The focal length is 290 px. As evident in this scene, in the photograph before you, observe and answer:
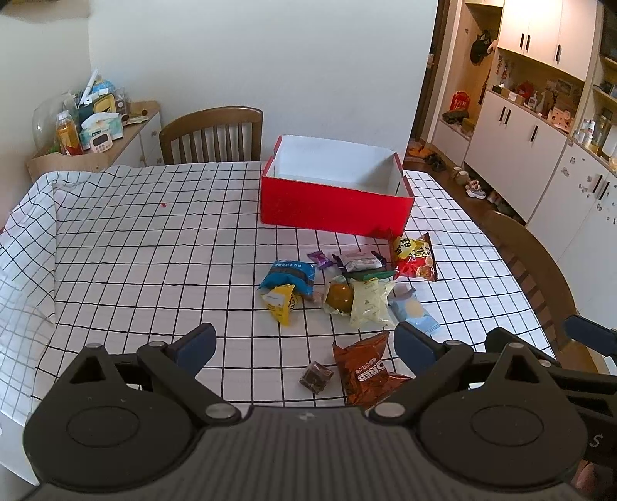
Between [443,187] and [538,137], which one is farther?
[443,187]

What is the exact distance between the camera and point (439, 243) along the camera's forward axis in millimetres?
562

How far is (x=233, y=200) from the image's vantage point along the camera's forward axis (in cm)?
60.1

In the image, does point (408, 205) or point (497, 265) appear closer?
point (408, 205)

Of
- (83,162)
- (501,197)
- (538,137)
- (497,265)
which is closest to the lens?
(497,265)

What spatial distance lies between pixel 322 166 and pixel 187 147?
67.6 centimetres

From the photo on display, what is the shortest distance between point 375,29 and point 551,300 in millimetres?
1248

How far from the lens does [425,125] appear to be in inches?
113.85

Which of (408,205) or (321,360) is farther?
(408,205)

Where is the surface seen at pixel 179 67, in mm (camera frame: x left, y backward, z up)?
(550, -971, 827)

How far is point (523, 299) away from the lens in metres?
0.464

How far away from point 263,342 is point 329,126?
1.219m

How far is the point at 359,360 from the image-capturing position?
320mm

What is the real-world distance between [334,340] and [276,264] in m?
0.144

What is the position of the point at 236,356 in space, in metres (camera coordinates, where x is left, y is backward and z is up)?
(0.089, -0.356, -0.130)

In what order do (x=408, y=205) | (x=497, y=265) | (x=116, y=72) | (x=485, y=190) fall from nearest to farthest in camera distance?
(x=408, y=205) < (x=497, y=265) < (x=116, y=72) < (x=485, y=190)

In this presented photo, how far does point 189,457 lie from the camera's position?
43mm

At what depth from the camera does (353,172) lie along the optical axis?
67.1cm

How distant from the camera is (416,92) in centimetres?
121.7

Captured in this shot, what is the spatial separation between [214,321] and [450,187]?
8.368 ft

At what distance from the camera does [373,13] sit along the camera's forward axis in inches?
35.68

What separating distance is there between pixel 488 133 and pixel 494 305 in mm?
2338

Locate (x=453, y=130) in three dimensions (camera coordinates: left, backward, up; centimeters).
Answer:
(-153.8, -249.8, 130.8)
